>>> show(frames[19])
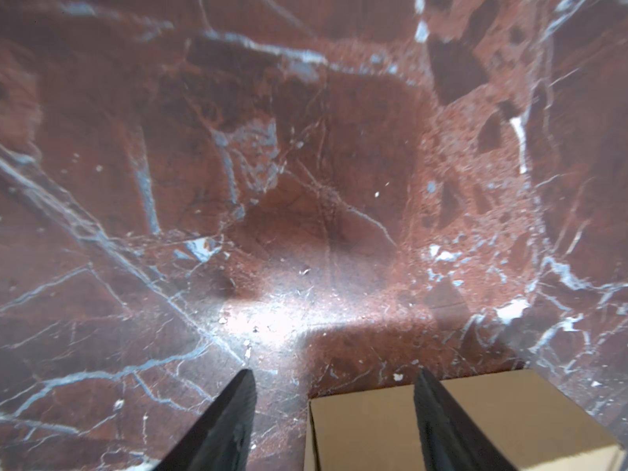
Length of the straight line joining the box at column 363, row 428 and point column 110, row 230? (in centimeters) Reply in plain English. It's about 13.7cm.
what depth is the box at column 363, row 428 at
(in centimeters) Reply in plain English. It's 12.8cm away.
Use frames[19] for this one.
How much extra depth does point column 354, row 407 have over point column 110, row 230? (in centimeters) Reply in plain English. Point column 354, row 407 is 3.2cm farther back.
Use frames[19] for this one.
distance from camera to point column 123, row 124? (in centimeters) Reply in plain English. I'd estimate 9.8cm.
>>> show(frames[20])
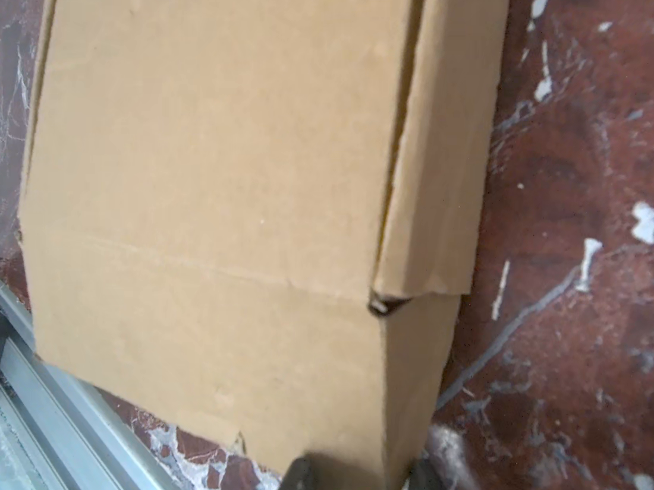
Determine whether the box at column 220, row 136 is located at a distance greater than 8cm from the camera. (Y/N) Y
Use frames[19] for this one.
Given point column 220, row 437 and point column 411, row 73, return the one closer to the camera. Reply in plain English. The nearer one is point column 220, row 437.
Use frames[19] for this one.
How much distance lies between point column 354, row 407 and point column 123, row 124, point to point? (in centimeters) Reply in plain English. Looks like 15.5cm.
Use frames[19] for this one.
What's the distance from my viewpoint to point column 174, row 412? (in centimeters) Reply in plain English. Close to 13.3cm.
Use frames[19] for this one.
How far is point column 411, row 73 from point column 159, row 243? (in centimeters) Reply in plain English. Just about 12.1cm.
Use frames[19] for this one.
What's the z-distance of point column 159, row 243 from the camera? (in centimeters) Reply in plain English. 11.1cm.
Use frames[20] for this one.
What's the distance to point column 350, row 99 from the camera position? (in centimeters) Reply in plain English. It's roughly 8.4cm from the lens.
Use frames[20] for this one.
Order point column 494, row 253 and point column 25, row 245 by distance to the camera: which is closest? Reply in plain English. Point column 494, row 253 sits closer.
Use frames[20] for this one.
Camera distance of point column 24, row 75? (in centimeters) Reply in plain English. Estimated at 30.1cm.
